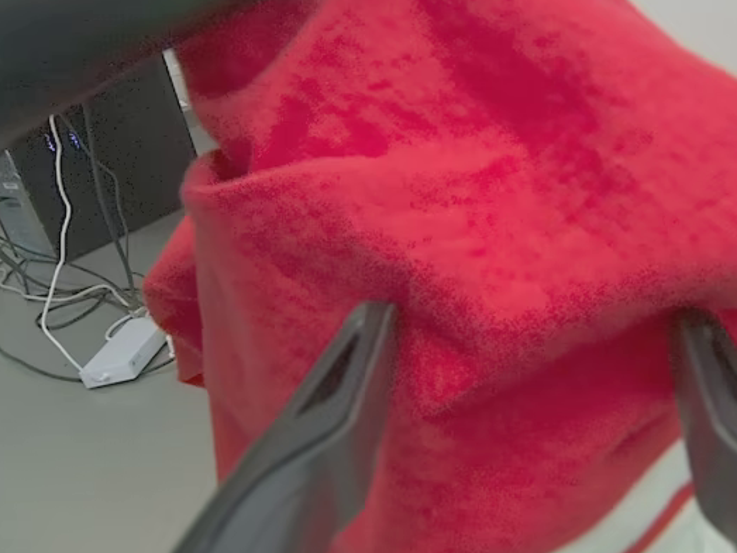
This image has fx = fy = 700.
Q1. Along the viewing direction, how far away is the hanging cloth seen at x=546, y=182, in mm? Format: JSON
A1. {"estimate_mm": 91}

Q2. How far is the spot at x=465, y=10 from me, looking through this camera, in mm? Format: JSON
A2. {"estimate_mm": 104}

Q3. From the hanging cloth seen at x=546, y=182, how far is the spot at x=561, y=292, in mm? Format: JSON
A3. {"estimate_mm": 17}

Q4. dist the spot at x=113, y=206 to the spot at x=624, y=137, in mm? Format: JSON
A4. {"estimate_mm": 1908}

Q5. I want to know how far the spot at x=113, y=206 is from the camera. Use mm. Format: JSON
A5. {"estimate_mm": 1876}

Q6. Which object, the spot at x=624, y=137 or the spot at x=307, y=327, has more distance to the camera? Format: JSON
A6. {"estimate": "spot at x=307, y=327"}

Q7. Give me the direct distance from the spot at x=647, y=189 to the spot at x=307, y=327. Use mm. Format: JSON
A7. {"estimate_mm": 57}

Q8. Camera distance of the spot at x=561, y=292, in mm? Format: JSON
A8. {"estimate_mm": 82}

